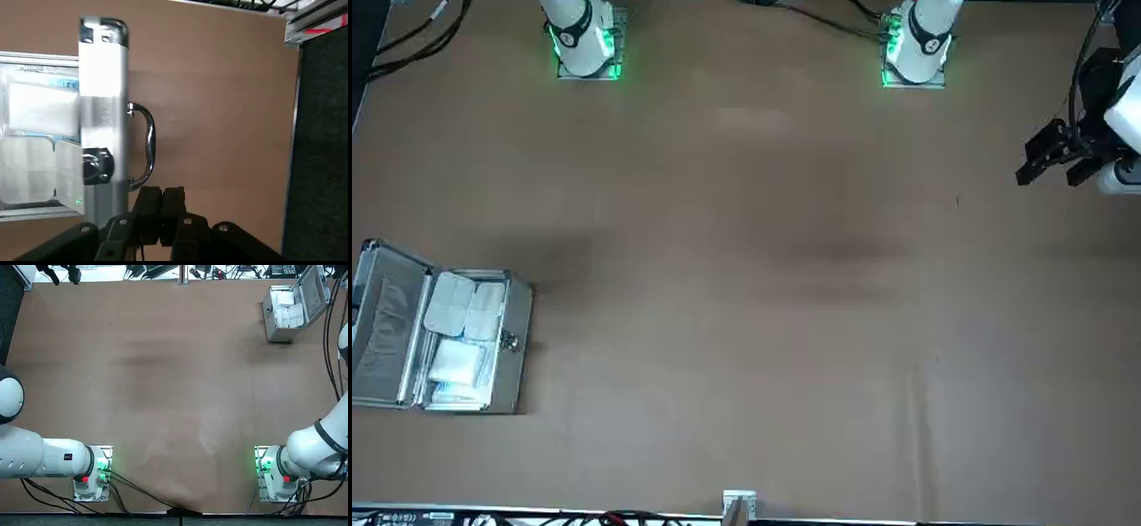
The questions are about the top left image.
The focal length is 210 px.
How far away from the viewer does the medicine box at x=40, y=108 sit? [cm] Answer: About 32.5 centimetres.
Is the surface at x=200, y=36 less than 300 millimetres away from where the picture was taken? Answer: No.
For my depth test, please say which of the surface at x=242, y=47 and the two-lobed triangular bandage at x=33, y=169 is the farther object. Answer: The surface at x=242, y=47.
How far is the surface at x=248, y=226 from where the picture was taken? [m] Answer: About 0.556 metres.
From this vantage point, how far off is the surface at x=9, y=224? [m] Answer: About 0.423 metres.
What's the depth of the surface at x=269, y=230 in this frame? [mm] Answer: About 574 millimetres.
